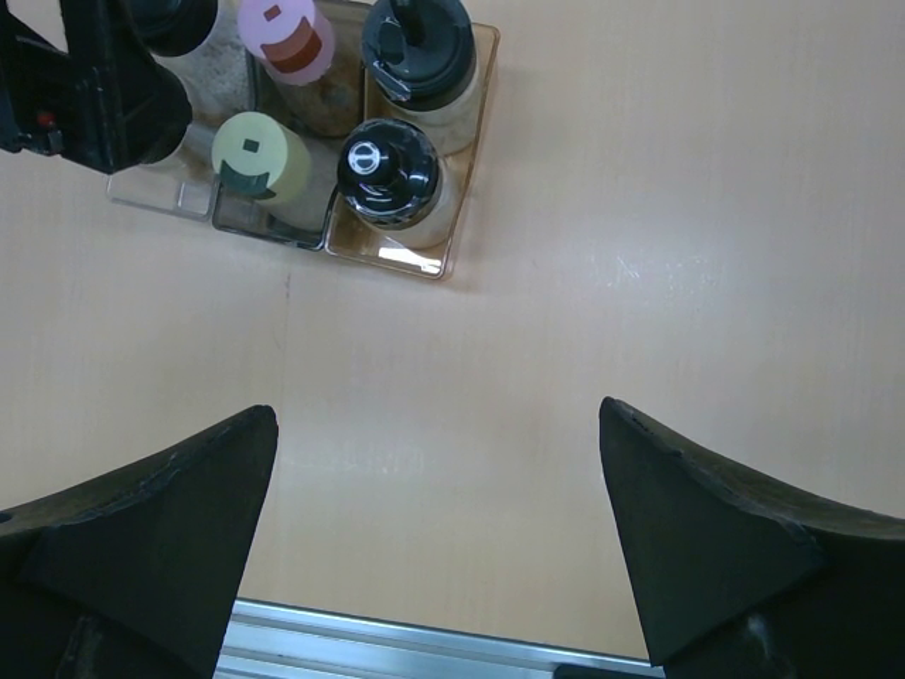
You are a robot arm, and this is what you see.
To grasp the pink-capped jar seen at 306,53, the jaws have to slide left.
Looking down the gripper's axis, the fingertips are behind the pink-capped jar seen at 306,53 by 246 mm.
